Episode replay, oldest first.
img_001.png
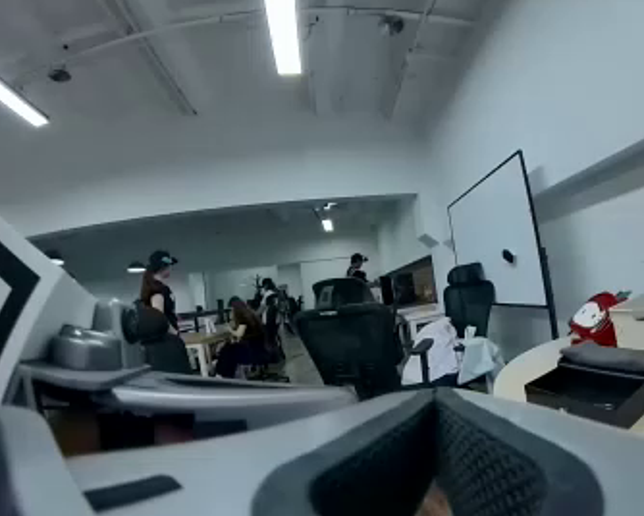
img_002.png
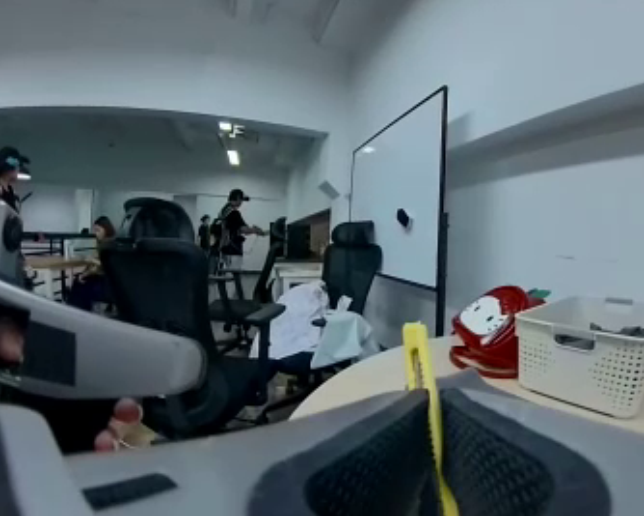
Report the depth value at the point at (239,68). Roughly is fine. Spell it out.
two hundred sixty-nine centimetres

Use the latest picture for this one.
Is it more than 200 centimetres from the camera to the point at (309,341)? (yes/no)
no

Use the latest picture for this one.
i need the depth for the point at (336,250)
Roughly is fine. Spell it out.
two hundred centimetres

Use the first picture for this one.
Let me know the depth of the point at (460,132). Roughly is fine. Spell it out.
two hundred twenty-nine centimetres

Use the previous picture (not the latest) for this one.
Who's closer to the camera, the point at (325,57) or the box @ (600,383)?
the box @ (600,383)

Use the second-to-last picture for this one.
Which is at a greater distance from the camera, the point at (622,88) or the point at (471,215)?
the point at (471,215)

